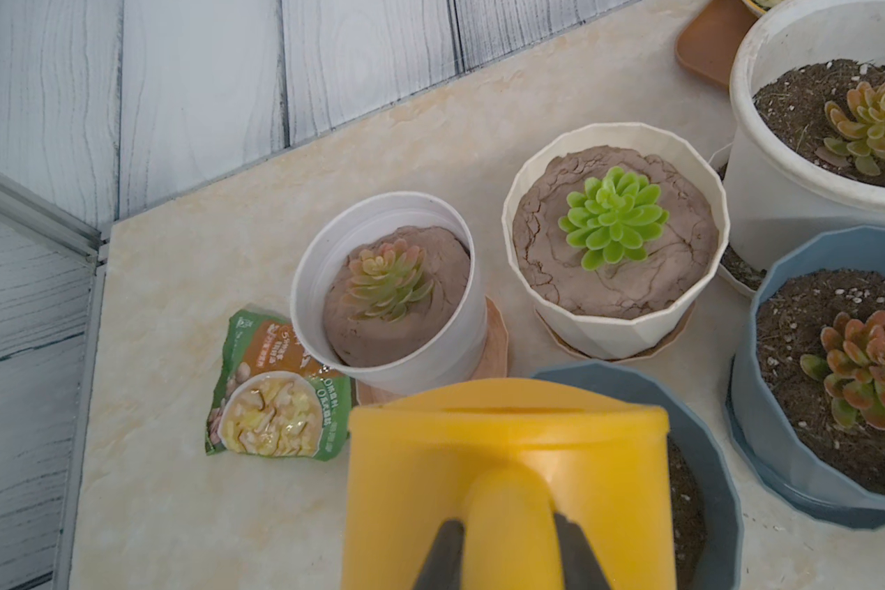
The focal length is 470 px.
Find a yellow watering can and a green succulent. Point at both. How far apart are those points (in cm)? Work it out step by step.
Yellow watering can: at (510, 547), depth ≈ 6.4 cm
Green succulent: at (616, 218), depth ≈ 28.3 cm
Difference across the image ≈ 9.5 cm
Depth difference = 28.3 − 6.4 = 21.9 cm
Distance = √(difference across the image² + depth difference²) = √(9.5² + 21.9²) = 23.9 cm
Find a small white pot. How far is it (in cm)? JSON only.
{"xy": [445, 360], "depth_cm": 30.9}
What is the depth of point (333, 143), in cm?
54.0
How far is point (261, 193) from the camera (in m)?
0.531
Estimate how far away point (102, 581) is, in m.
0.386
